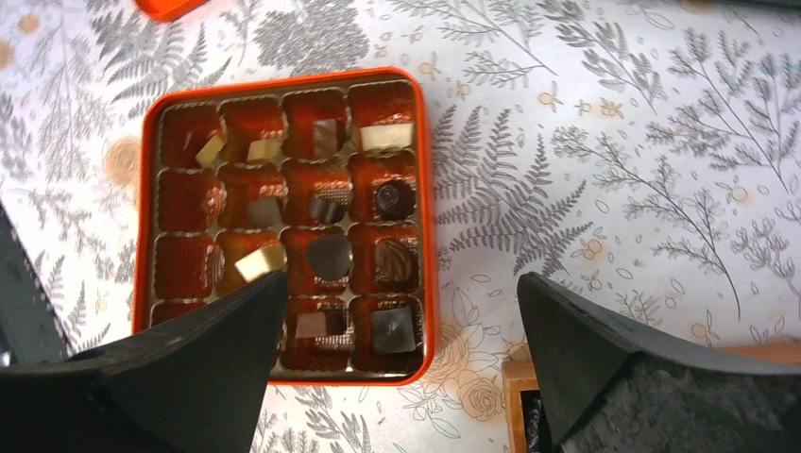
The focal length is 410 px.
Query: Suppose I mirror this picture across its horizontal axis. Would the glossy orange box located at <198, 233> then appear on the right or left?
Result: left
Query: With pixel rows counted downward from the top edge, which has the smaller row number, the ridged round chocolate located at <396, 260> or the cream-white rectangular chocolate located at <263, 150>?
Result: the cream-white rectangular chocolate
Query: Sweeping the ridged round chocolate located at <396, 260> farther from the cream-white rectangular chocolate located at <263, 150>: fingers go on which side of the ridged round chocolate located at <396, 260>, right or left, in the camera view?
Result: left
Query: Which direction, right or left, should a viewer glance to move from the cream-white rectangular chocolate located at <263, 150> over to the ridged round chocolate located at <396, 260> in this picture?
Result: right
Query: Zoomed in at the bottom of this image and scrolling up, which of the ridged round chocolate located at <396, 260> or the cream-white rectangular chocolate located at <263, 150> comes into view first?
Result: the ridged round chocolate
